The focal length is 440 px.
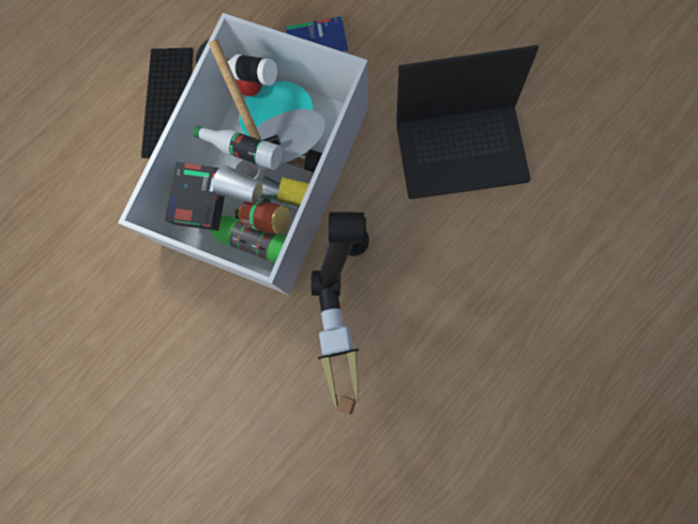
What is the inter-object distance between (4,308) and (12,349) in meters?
0.122

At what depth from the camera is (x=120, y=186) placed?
1305 millimetres

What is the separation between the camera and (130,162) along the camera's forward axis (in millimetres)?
1318

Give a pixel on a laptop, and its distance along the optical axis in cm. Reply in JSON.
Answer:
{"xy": [462, 122], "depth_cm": 127.6}

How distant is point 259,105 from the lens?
1.283 meters

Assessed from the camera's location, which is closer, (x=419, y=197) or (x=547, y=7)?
(x=419, y=197)

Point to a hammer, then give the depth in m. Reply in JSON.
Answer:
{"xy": [237, 94], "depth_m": 1.097}

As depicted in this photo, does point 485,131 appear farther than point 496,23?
No

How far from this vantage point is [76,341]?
122.0 centimetres

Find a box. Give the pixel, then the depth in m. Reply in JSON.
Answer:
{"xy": [194, 197], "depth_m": 1.101}

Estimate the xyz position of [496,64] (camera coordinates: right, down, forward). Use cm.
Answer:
(37.4, -49.9, 111.9)

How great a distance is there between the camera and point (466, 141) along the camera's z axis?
126.4 cm

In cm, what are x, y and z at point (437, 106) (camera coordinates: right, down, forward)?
(24.9, -43.5, 123.7)

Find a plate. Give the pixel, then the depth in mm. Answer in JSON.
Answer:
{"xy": [294, 131], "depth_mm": 1205}

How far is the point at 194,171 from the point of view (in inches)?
43.69

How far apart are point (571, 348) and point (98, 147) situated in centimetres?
146.5

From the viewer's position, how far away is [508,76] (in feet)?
3.814

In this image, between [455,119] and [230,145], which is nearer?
[230,145]

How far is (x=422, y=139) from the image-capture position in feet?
4.174

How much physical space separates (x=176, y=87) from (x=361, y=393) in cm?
104.8

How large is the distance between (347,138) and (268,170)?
25.5 centimetres
